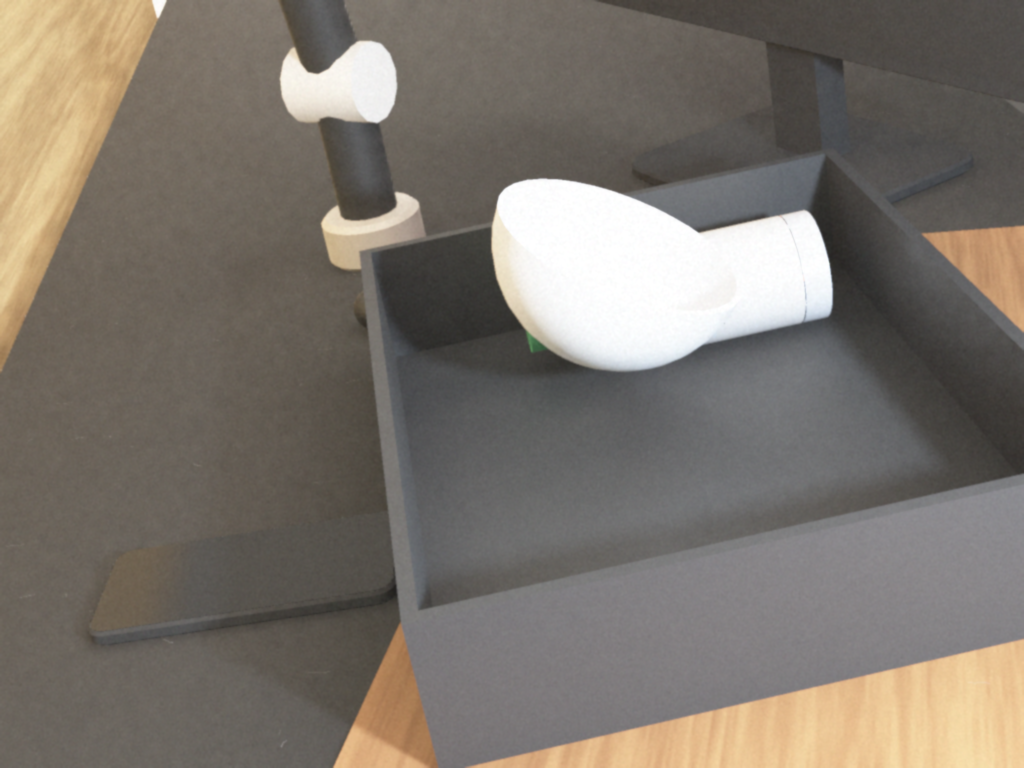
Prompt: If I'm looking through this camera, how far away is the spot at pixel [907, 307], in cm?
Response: Depth: 86.1 centimeters.

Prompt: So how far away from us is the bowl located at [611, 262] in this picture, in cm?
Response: 88.3 centimeters, roughly.

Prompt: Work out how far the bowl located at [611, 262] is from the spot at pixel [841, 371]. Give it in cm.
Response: Estimated: 14.2 centimeters.

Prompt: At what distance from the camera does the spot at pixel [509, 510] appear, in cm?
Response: About 79.7 centimeters.

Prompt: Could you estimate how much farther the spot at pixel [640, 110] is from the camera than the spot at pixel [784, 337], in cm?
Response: Roughly 43.1 centimeters.

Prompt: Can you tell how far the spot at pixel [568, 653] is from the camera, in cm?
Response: Around 61.6 centimeters.

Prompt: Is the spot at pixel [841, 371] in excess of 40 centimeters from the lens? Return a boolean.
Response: true

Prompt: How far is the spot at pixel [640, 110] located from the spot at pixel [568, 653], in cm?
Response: It's about 80.7 centimeters.

